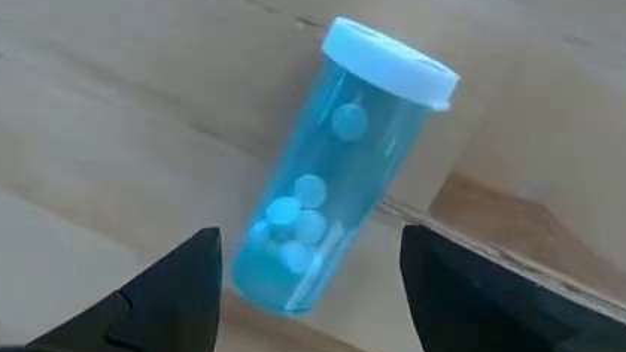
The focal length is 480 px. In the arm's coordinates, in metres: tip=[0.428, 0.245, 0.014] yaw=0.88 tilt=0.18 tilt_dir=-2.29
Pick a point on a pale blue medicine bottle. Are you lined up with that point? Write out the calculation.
Pale blue medicine bottle: at (339, 178)
Going straight down, the gripper lands at: (320, 245)
Offset right in the picture ≈ 0.003 m
Offset up in the picture ≈ 0.017 m
Picture right, in the arm's axes = (cos(yaw), sin(yaw)) = (cos(0.88), sin(0.88)) = (0.637, 0.771)
Picture up, in the arm's axes = (-sin(yaw), cos(yaw)) = (-0.771, 0.637)
Move = offset right × picture right + offset up × picture up = 0.003 × (0.637, 0.771) + 0.017 × (-0.771, 0.637) = (-0.011, 0.013) m
Target = tip + move = (0.428, 0.245) + (-0.011, 0.013) = (0.417, 0.258) m
Distance to move = √((-0.011)² + 0.013²) = 0.017 m
Lined up (within 0.02 m)? 0.017 < 0.02, so yes
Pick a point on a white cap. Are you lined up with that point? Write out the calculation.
White cap: at (392, 58)
Going straight down, the gripper lands at: (320, 245)
Offset right in the picture ≈ 0.012 m
Offset up in the picture ≈ 0.044 m
Picture right, in the arm's axes = (cos(yaw), sin(yaw)) = (cos(0.88), sin(0.88)) = (0.637, 0.771)
Picture up, in the arm's axes = (-sin(yaw), cos(yaw)) = (-0.771, 0.637)
Move = offset right × picture right + offset up × picture up = 0.012 × (0.637, 0.771) + 0.044 × (-0.771, 0.637) = (-0.026, 0.037) m
Target = tip + move = (0.428, 0.245) + (-0.026, 0.037) = (0.402, 0.282) m
Distance to move = √((-0.026)² + 0.037²) = 0.045 m
Lined up (within 0.02 m)? 0.045 ≥ 0.02, so no
